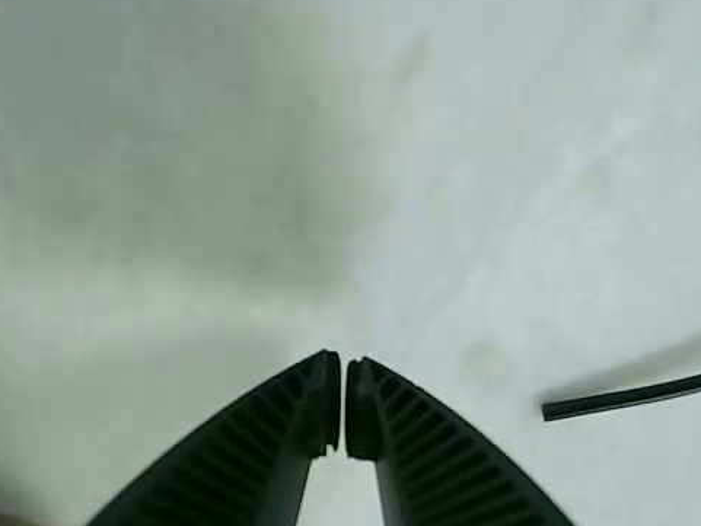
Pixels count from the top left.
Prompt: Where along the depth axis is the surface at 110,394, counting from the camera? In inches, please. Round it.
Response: 6 in or so.

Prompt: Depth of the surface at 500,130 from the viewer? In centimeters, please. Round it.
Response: Estimated at 13 cm.

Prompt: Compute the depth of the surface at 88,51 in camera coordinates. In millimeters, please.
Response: It's roughly 120 mm from the lens.

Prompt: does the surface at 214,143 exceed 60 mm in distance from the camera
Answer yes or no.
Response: yes

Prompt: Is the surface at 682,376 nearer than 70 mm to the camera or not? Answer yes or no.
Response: no

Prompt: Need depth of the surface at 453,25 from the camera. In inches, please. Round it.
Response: 5 in.

